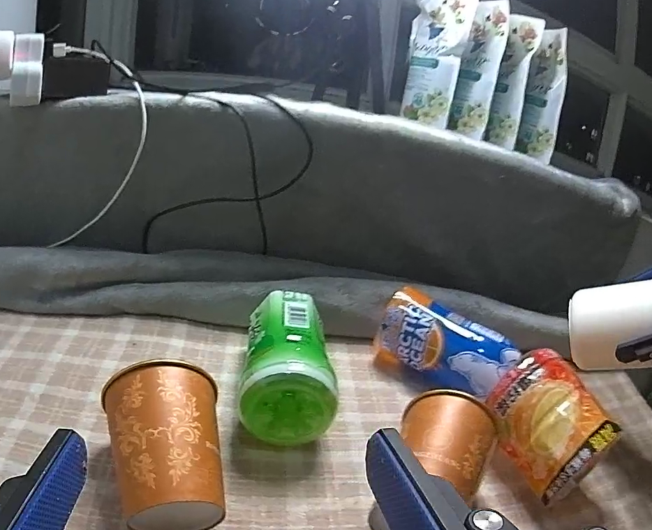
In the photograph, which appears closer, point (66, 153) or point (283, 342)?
point (283, 342)

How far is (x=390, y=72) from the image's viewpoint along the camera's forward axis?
3.580 feet

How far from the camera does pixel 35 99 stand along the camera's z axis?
30.6 centimetres

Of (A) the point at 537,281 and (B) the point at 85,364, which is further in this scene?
(A) the point at 537,281

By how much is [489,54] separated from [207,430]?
1.944 feet

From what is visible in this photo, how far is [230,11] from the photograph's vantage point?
3.250ft

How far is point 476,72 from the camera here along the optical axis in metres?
0.555

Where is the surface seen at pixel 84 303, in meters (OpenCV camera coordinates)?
(-0.217, 0.031, 0.344)

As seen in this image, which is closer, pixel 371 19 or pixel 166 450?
pixel 166 450

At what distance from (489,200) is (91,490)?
437 millimetres

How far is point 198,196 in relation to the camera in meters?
0.383

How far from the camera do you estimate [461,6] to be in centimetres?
49.7

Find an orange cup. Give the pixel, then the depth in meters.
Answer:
[166, 449], 0.185 meters

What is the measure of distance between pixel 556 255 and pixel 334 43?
0.346m

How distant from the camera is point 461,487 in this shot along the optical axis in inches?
8.10

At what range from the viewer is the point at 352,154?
0.391 m

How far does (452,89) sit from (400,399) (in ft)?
1.370

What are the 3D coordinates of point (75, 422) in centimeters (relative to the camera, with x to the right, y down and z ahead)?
(-16.8, 10.5, 24.1)
